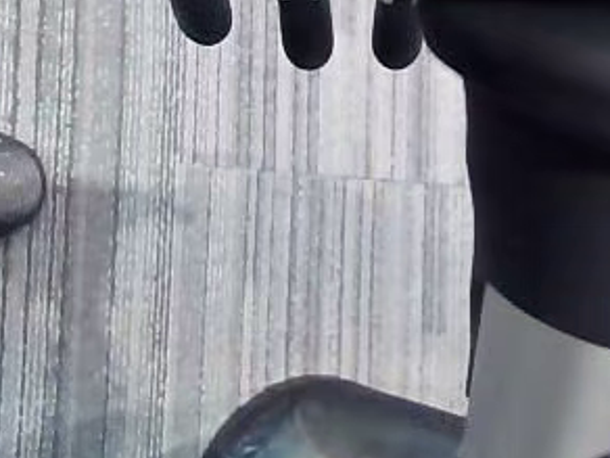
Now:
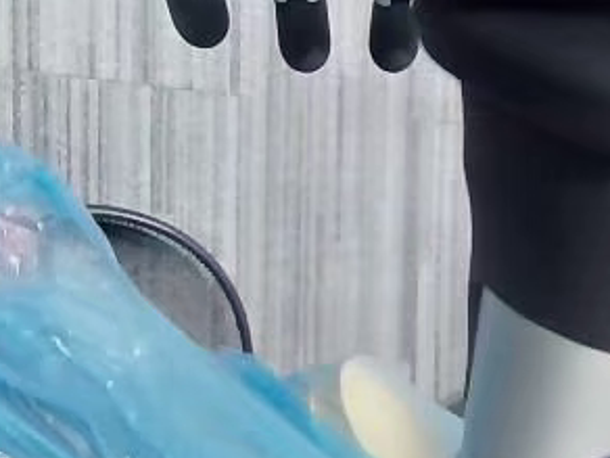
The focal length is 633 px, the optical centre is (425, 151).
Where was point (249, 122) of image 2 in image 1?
hidden
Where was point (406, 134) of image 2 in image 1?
out of view
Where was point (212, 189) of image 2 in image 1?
hidden
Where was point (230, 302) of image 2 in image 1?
hidden
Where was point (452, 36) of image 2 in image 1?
on the gripper
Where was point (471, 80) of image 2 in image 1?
on the gripper
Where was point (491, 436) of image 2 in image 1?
on the gripper
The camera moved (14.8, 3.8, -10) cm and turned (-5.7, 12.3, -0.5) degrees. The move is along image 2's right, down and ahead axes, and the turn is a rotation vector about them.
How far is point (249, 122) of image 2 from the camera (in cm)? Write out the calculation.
Match in image 1: hidden, so can't triangulate
Depth ≈ 67.9 cm
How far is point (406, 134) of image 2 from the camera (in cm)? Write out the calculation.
Match in image 1: out of view, so can't triangulate
Depth ≈ 84.6 cm
